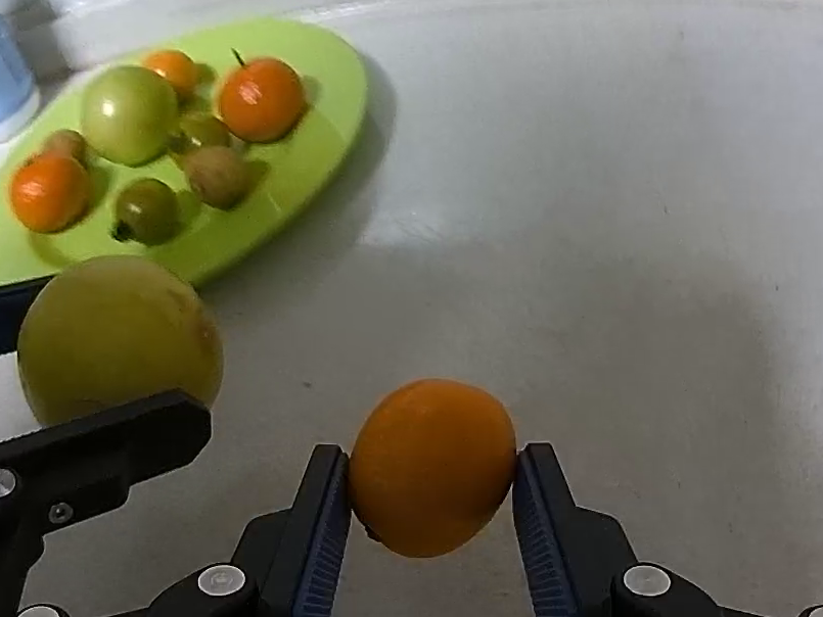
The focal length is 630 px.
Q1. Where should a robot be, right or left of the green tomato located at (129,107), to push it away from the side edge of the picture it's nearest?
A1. left

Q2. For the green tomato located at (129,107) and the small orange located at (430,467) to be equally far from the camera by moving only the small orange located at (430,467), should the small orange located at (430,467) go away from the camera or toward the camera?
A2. away from the camera

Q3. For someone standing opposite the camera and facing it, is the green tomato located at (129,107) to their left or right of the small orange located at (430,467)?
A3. right

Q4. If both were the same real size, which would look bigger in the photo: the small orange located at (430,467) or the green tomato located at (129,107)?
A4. the small orange

